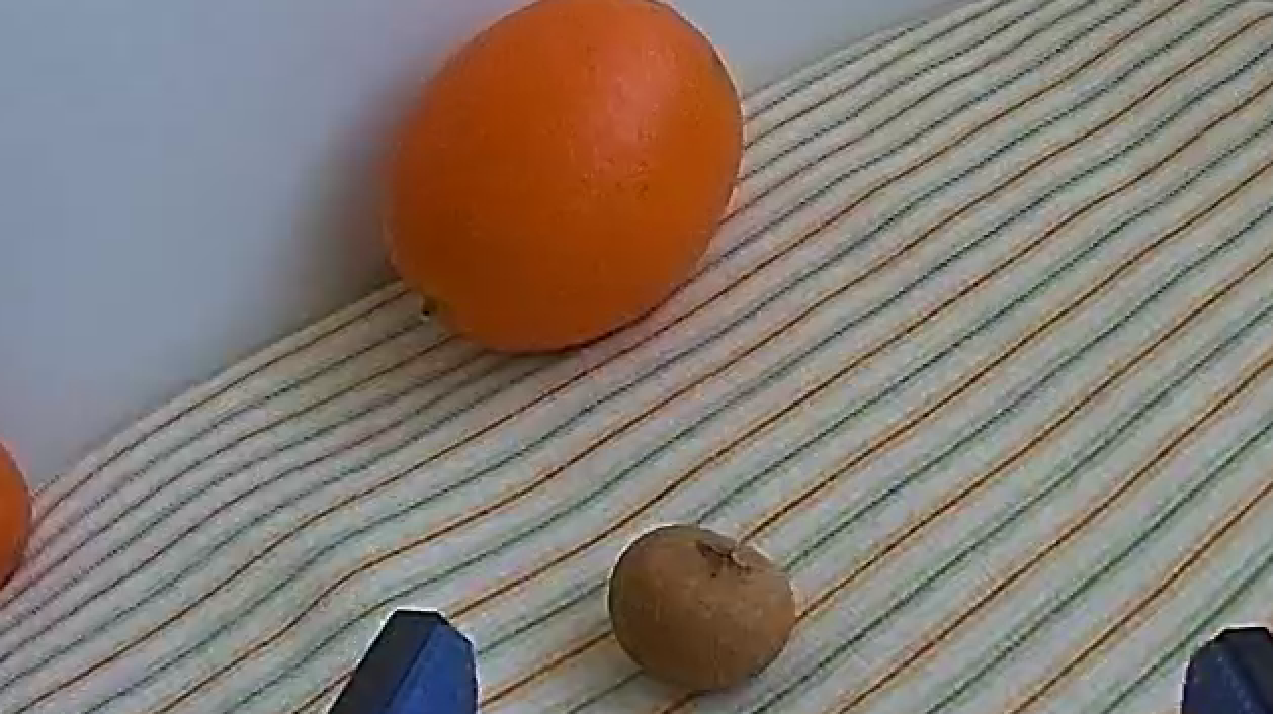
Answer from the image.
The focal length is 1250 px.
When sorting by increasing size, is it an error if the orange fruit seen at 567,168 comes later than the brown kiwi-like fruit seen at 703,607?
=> No.
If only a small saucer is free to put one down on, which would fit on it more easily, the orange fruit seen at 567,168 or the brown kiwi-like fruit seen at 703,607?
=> The brown kiwi-like fruit.
